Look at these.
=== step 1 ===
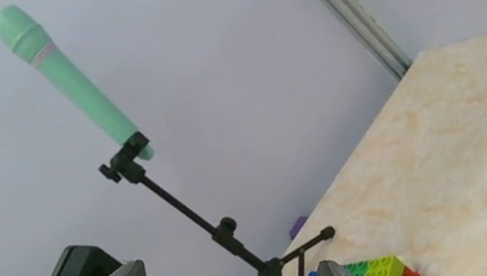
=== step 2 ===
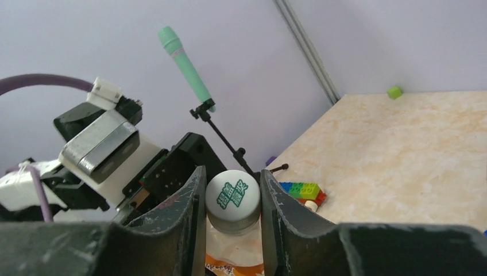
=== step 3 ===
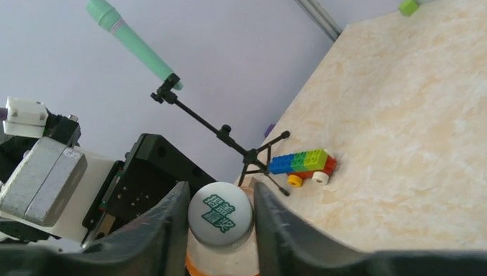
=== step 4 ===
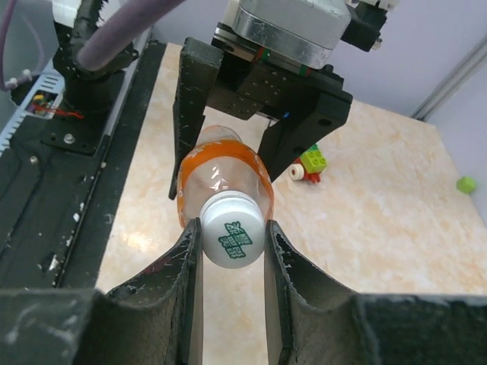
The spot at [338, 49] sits 77 centimeters from the camera.
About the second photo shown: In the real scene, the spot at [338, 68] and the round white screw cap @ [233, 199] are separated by 84 centimeters, point to point.
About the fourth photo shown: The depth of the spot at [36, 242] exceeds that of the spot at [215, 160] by 19 centimeters.
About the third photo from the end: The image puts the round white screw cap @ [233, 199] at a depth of 12 centimeters.
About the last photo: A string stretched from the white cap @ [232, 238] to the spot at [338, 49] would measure 75 centimeters.
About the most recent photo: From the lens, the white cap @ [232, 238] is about 14 centimeters away.
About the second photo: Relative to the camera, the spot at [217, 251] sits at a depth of 15 centimeters.
